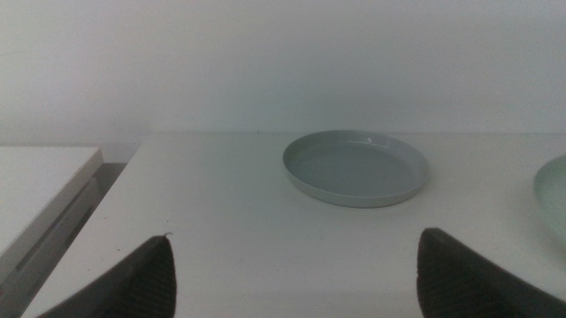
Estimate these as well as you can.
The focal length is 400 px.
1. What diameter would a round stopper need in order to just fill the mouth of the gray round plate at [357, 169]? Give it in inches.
6.9 in
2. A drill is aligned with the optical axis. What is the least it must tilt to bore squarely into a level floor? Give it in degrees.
63 degrees
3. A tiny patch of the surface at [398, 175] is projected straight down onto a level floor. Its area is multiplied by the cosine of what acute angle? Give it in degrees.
1 degree
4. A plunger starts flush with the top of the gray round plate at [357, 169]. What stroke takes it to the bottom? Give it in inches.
0.7 in
